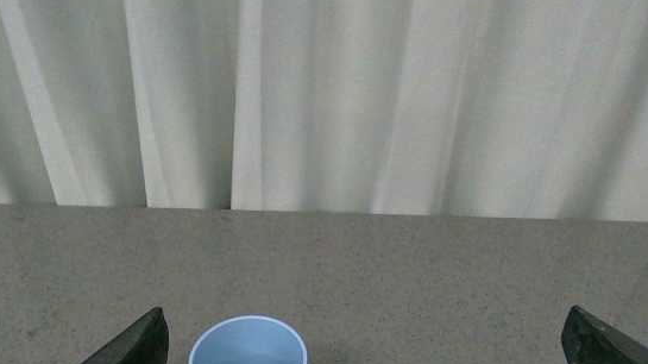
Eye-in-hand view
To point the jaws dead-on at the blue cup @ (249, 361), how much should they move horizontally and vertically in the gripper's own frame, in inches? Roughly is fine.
2 in to the left, then 8 in down
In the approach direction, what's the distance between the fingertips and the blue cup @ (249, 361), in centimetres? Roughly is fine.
~19 cm
